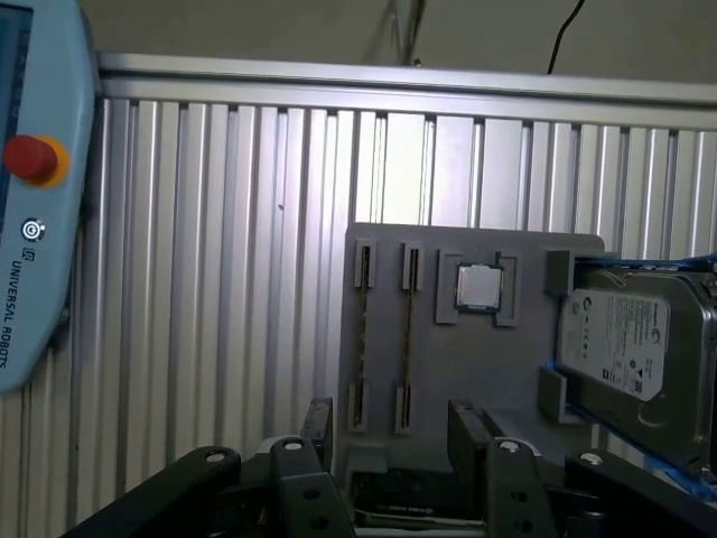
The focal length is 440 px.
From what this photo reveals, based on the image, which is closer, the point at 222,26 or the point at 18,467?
the point at 18,467

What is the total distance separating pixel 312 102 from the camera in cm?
35.2

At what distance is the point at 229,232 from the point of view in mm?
357

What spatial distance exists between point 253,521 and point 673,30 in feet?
4.467

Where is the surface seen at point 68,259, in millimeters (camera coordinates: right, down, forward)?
(-213, -10, 322)

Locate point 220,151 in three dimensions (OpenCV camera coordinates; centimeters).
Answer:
(-11.2, -9.8, 35.4)

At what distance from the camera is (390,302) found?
350 mm

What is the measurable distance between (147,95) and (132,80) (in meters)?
0.018

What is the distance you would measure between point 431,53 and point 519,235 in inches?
34.16

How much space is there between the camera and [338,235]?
0.355m

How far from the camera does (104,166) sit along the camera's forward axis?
0.353 metres

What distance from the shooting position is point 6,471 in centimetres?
36.0

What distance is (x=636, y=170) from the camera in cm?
35.5

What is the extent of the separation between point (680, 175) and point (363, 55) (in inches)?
34.87

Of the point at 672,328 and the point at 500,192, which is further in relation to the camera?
the point at 500,192

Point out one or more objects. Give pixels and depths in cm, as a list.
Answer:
- square processor chip [478,289]: 33.9 cm
- ram [408,337]: 34.8 cm
- grey fixture plate [492,359]: 35.2 cm
- teach pendant [35,191]: 31.4 cm

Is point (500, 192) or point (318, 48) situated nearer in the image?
point (500, 192)

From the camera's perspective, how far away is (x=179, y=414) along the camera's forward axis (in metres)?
0.358
